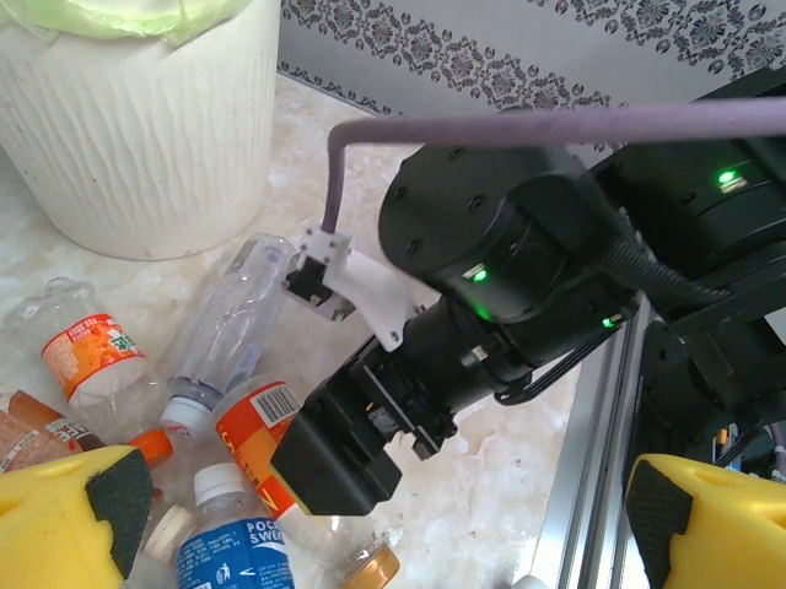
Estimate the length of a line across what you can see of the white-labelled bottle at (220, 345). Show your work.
Real size ≈ 17.7 cm
Edges: (181, 432), (269, 236)
Size in the image = √((269 - 181)² + (432 - 236)²) = 215 px
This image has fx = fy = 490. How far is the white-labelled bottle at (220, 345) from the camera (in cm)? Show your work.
Distance = focal length · real size / size in the image = 490 · 17.7 / 215 = 40.3 cm
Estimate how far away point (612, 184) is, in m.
0.21
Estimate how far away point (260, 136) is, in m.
0.43
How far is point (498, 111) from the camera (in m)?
0.65
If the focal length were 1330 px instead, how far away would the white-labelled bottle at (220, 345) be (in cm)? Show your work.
Distance = focal length · real size / size in the image = 1330 · 17.7 / 215 = 109.5 cm
